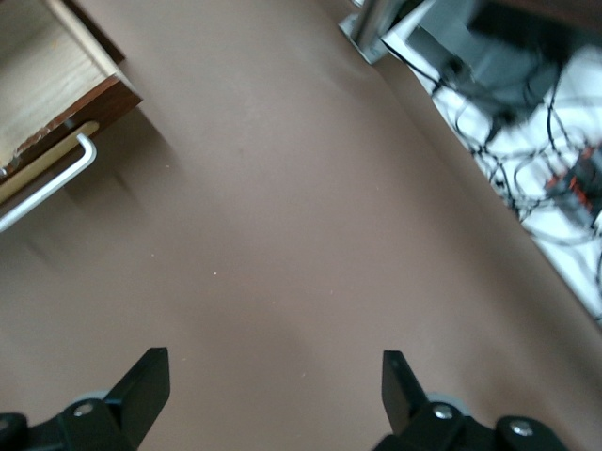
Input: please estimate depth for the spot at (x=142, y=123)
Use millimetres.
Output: approximately 578 mm
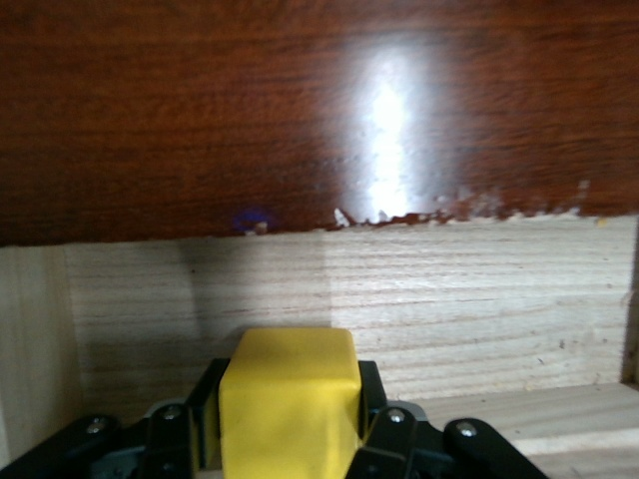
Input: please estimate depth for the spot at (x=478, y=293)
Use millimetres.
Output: approximately 205 mm
